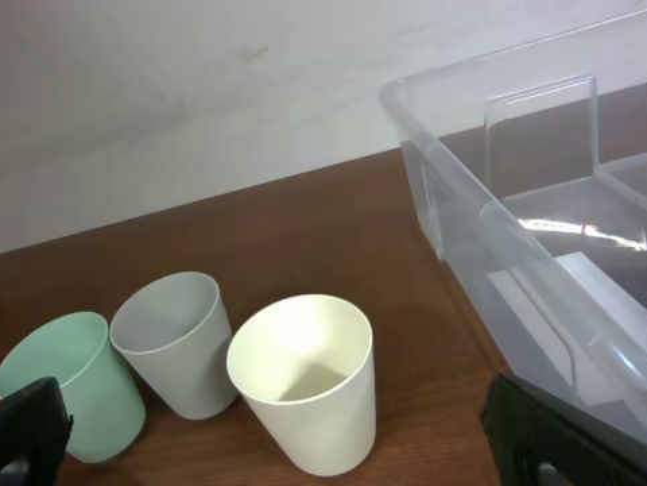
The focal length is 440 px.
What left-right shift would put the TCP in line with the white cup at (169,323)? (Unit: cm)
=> 8 cm to the left.
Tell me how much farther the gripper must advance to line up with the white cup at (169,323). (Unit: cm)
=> 20 cm.
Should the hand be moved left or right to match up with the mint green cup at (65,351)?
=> Left.
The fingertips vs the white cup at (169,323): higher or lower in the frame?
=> Lower.
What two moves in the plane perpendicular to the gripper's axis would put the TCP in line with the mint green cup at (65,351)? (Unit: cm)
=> 16 cm to the left and 14 cm down.
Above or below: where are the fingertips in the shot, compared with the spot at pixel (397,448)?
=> Above.
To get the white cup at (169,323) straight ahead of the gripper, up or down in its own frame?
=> Down.
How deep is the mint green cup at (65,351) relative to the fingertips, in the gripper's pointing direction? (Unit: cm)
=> 19 cm.
